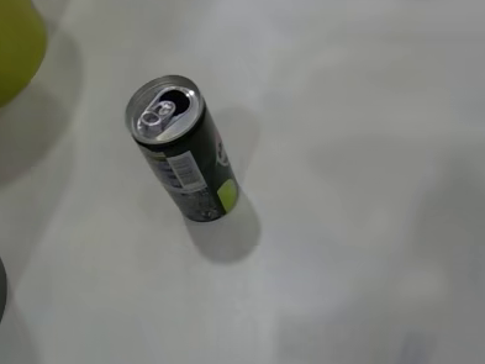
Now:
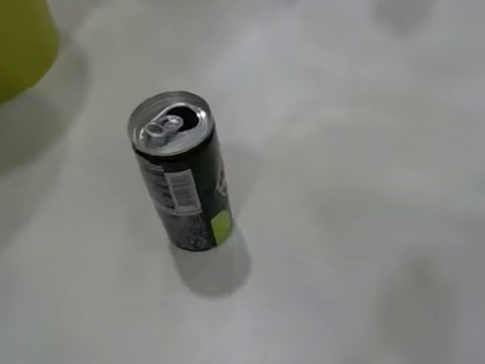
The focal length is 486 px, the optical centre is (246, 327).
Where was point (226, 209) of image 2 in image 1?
[230, 177]
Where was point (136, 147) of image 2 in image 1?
[136, 138]
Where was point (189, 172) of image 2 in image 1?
[188, 153]
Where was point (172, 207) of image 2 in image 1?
[179, 187]
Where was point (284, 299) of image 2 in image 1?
[296, 255]
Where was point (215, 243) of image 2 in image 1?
[224, 211]
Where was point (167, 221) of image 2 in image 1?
[177, 199]
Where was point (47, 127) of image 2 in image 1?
[51, 121]
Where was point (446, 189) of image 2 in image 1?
[442, 121]
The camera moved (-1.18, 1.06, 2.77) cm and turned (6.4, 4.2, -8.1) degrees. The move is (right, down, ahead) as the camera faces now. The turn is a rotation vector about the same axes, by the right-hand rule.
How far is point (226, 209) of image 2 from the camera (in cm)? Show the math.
Same point in image 1: (230, 177)
Lens distortion: small
Without the rotation = (230, 177) rotated by (-6.4, -4.2, 8.1) degrees = (212, 231)
Disparity in y = 231 - 209 = 22 px
Pixels from centre = 231 - 327 = -96 px
Depth = (focal length · move down - pixels from centre · move ahead) / disparity = (486 · 1.06 - (-96) · 2.77) / 22 = (515.16 - (-265.92)) / 22 = 781.08 / 22 = 35.5 cm
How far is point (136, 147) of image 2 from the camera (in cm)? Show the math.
Same point in image 1: (136, 138)
Lens distortion: small
Without the rotation = (136, 138) rotated by (-6.4, -4.2, 8.1) degrees = (127, 180)
Disparity in y = 180 - 147 = 33 px
Pixels from centre = 180 - 327 = -147 px
Depth = (focal length · move down - pixels from centre · move ahead) / disparity = (486 · 1.06 - (-147) · 2.77) / 33 = (515.16 - (-407.19)) / 33 = 922.35 / 33 = 27.9 cm
